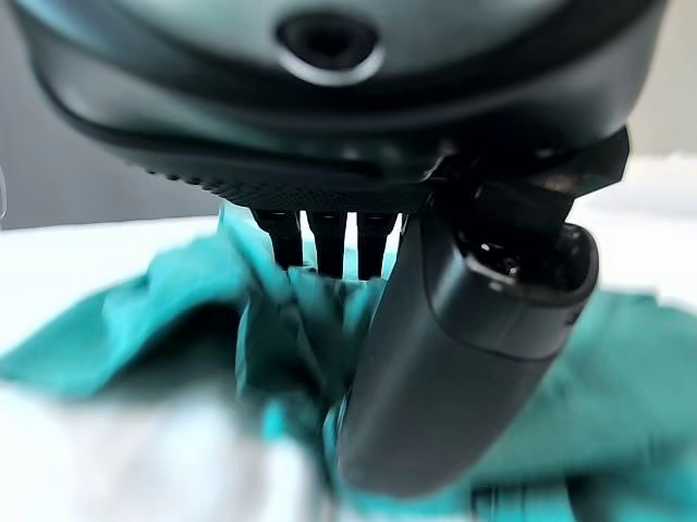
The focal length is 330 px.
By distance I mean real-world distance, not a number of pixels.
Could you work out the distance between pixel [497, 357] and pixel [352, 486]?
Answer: 3.0 inches.
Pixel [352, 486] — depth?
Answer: 4.3 inches.
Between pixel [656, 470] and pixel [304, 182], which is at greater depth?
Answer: Pixel [656, 470].
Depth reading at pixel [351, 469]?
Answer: 4.0 inches.
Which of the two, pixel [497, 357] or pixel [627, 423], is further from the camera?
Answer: Pixel [627, 423].
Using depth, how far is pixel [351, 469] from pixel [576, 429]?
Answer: 4.2 inches.
